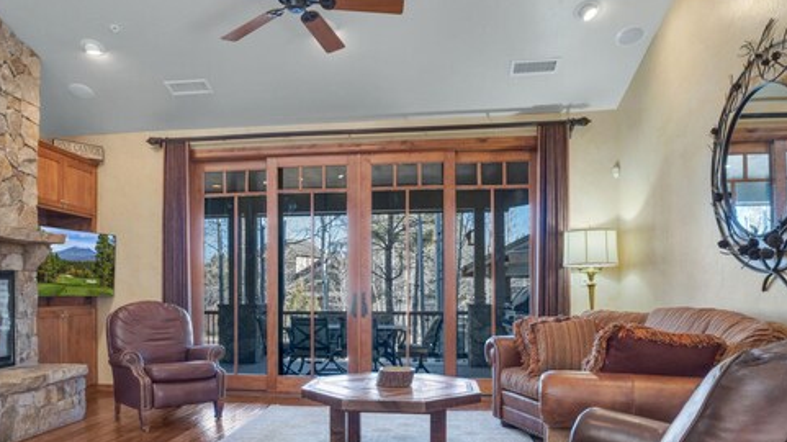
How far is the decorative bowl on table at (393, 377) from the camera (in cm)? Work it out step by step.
Edges: (376, 377), (413, 377)
True span ≈ 22.8 cm
Span in pixels = 413 - 376 = 37 px
Focal length ≈ 540 px
Distance = focal length * true span / span in pixels = 540 * 22.8 / 37 = 332.8 cm
